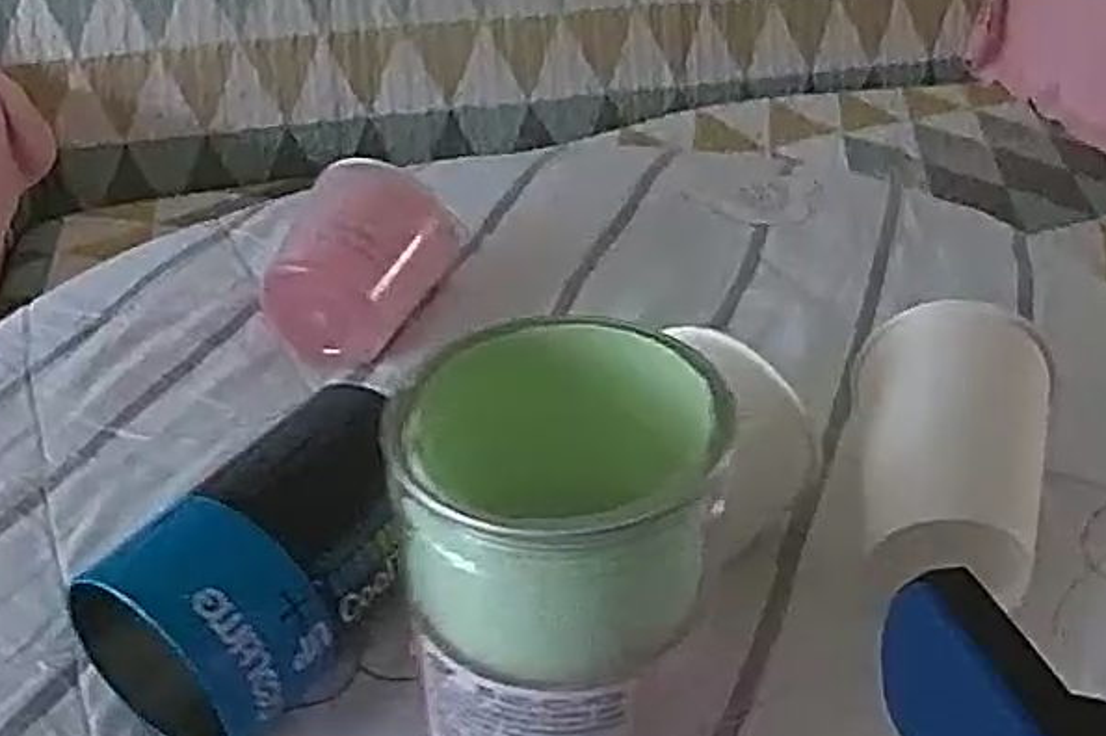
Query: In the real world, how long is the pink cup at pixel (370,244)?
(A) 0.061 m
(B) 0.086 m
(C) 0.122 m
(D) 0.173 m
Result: B
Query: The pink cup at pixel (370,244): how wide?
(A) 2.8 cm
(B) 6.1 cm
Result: B
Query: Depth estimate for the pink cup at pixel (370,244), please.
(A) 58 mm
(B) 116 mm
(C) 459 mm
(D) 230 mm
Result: C
